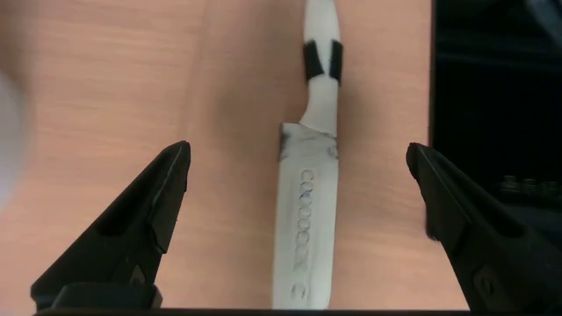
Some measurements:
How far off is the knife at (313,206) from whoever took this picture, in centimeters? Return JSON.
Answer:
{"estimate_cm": 21.6}
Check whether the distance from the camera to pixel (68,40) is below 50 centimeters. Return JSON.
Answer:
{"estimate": true}
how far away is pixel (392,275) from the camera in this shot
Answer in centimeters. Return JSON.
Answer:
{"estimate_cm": 21.8}
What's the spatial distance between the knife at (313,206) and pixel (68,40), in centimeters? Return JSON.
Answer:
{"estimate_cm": 27.5}
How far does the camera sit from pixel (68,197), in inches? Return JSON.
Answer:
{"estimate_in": 9.2}
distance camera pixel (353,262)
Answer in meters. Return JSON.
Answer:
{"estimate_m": 0.220}
